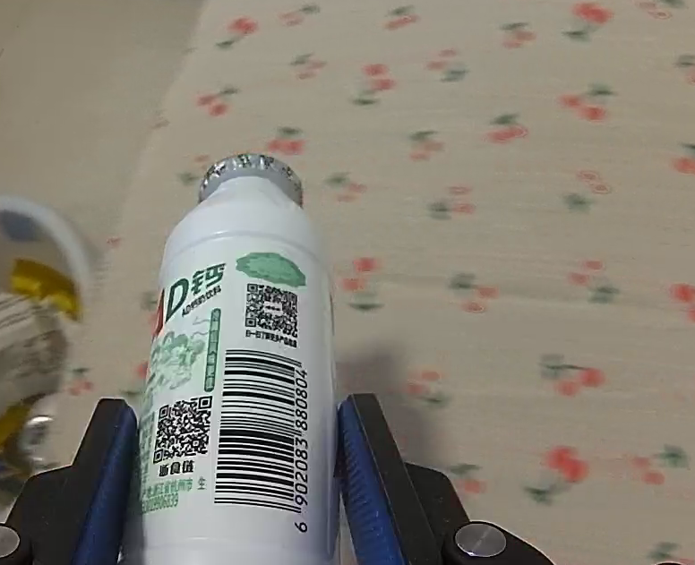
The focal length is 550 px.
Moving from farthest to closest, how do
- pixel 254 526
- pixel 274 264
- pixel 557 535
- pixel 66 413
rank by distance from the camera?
pixel 66 413
pixel 557 535
pixel 274 264
pixel 254 526

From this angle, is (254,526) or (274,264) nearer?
(254,526)

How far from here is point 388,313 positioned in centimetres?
20.7

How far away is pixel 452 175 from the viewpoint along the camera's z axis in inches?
8.39

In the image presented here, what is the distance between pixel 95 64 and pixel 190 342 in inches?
31.17

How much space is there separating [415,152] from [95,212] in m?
0.57

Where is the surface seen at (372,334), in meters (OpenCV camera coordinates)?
(0.008, 0.017, 0.207)

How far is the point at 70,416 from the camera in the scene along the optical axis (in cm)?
23.2

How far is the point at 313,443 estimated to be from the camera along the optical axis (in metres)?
0.10

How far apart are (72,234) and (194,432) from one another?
21.3 cm

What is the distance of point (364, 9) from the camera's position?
246mm

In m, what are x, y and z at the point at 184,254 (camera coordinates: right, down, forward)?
(-0.032, -0.005, 0.121)

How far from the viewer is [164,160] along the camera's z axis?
0.845 feet

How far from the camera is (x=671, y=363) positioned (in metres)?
0.17

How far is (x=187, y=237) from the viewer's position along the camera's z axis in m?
0.12

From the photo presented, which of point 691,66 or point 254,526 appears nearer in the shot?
point 254,526

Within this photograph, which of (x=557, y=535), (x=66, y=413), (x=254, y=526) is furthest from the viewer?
(x=66, y=413)

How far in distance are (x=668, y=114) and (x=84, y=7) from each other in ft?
2.90

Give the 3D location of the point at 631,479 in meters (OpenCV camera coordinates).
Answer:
(0.085, 0.058, 0.166)

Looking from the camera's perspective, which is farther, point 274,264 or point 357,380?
point 357,380

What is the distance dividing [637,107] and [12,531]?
0.21m

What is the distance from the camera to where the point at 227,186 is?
0.13 meters

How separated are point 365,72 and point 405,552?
197mm
